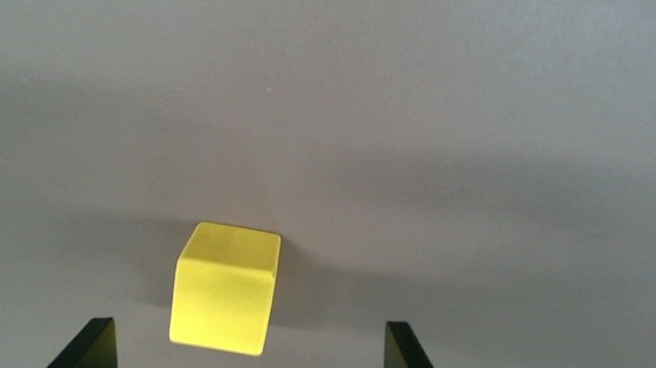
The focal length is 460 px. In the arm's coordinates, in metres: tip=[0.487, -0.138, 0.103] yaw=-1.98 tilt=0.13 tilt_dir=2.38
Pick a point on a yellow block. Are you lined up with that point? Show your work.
Yellow block: at (227, 264)
Going straight down, the gripper lands at: (273, 222)
Gap right in the image ≈ -0.020 m
Gap up in the image ≈ -0.004 m
Image right, in the arm's axes = (cos(yaw), sin(yaw)) = (cos(-1.98), sin(-1.98)) = (-0.398, -0.917)
Image up, in the arm's axes = (-sin(yaw), cos(yaw)) = (0.917, -0.398)
Move = gap right × image right + gap up × image up = -0.020 × (-0.398, -0.917) + (-0.004) × (0.917, -0.398) = (0.004, 0.020) m
New position = tip + move = (0.487, -0.138) + (0.004, 0.020) = (0.491, -0.118) m
Distance to move = √(0.004² + 0.020²) = 0.02040 m
Lined up (within 0.02 m)? 0.02040 ≥ 0.02, so no
